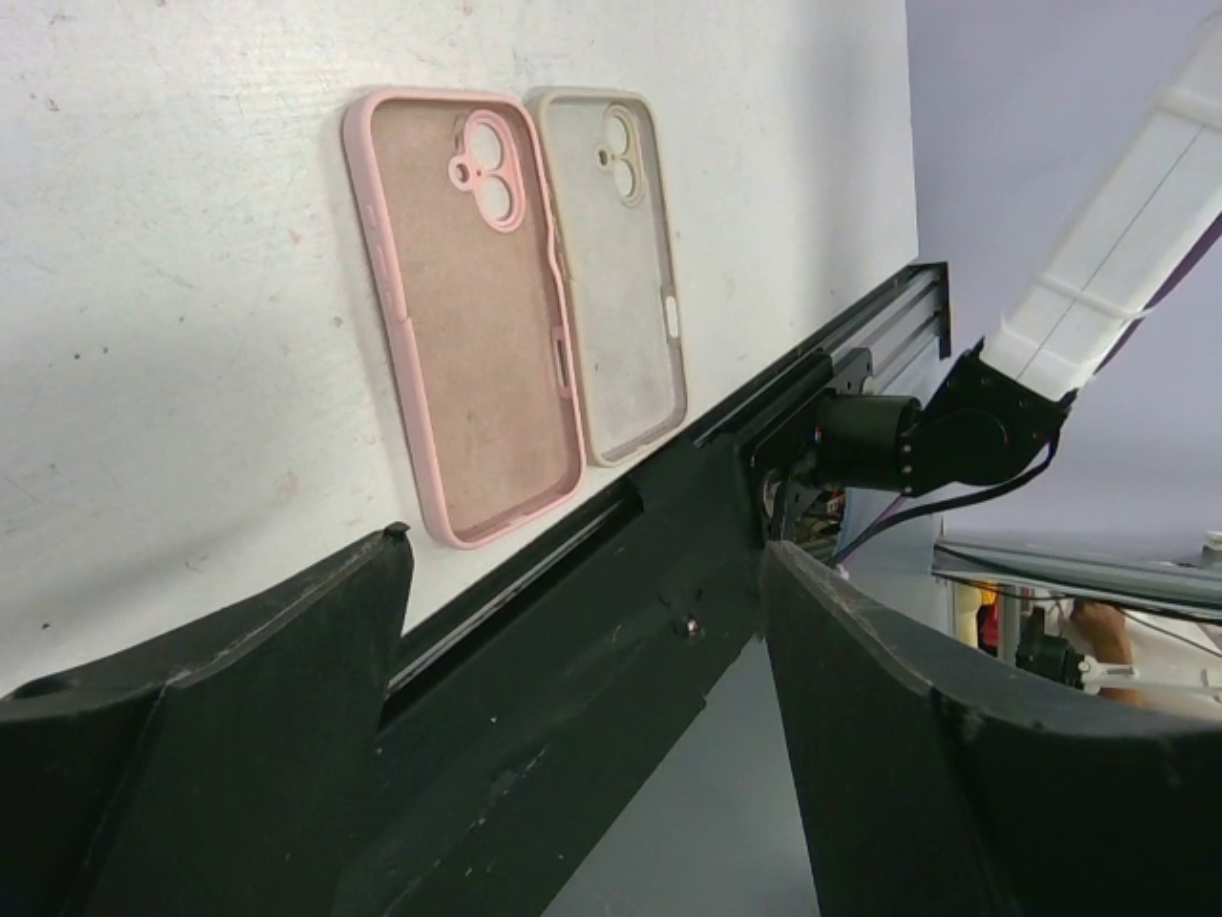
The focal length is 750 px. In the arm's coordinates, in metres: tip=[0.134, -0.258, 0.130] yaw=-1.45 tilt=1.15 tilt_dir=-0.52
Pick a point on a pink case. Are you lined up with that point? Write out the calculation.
Pink case: pixel (474, 306)
Spot straight below the gripper: (277, 507)
Gap right in the picture ≈ 0.073 m
Gap up in the picture ≈ 0.067 m
Picture right, in the arm's axes = (cos(yaw), sin(yaw)) = (cos(-1.45), sin(-1.45)) = (0.121, -0.993)
Picture up, in the arm's axes = (-sin(yaw), cos(yaw)) = (0.993, 0.121)
Move = gap right × picture right + gap up × picture up = 0.073 × (0.121, -0.993) + 0.067 × (0.993, 0.121) = (0.075, -0.064) m
Goal = tip + move = (0.134, -0.258) + (0.075, -0.064) = (0.209, -0.322) m
Length of the move = √(0.075² + (-0.064)²) = 0.099 m
Lined up (within 0.02 m)? 0.099 ≥ 0.02, so no
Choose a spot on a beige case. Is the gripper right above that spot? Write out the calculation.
Beige case: pixel (615, 268)
Spot straight below the gripper: (277, 507)
Gap right in the picture ≈ 0.153 m
Gap up in the picture ≈ 0.093 m
Picture right, in the arm's axes = (cos(yaw), sin(yaw)) = (cos(-1.45), sin(-1.45)) = (0.121, -0.993)
Picture up, in the arm's axes = (-sin(yaw), cos(yaw)) = (0.993, 0.121)
Move = gap right × picture right + gap up × picture up = 0.153 × (0.121, -0.993) + 0.093 × (0.993, 0.121) = (0.111, -0.141) m
Goal = tip + move = (0.134, -0.258) + (0.111, -0.141) = (0.245, -0.399) m
Length of the move = √(0.111² + (-0.141)²) = 0.179 m
Lined up (within 0.02 m)? 0.179 ≥ 0.02, so no
